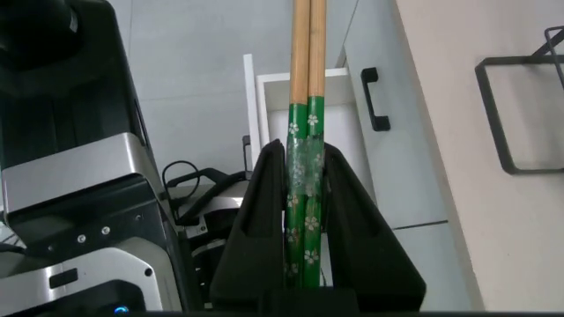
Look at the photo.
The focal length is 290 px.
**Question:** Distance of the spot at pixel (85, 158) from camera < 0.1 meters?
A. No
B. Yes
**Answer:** A. No

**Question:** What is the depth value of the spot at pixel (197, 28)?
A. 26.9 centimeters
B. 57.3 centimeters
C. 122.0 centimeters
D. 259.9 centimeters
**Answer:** C. 122.0 centimeters

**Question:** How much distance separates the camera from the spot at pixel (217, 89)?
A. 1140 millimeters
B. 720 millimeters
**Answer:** A. 1140 millimeters

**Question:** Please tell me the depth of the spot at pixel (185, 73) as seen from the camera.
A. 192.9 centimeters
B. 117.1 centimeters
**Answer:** B. 117.1 centimeters

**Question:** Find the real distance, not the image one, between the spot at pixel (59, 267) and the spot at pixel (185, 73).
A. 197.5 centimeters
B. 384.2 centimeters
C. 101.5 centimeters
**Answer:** C. 101.5 centimeters

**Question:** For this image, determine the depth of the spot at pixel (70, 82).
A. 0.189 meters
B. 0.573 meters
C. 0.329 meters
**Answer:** C. 0.329 meters

